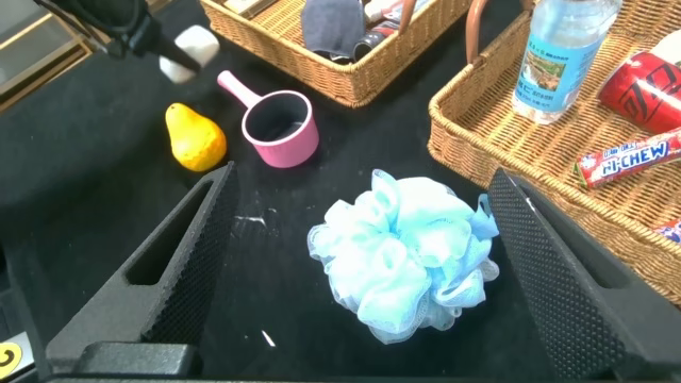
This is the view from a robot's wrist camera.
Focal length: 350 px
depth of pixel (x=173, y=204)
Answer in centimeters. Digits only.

44.8

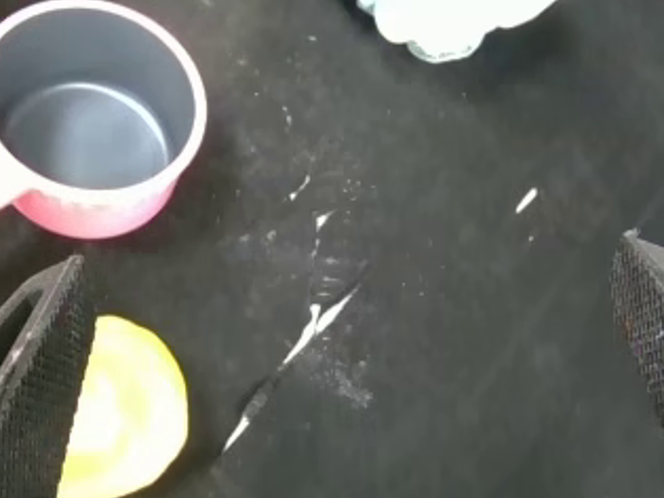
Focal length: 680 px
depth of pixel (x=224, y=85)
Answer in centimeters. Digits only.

35.1

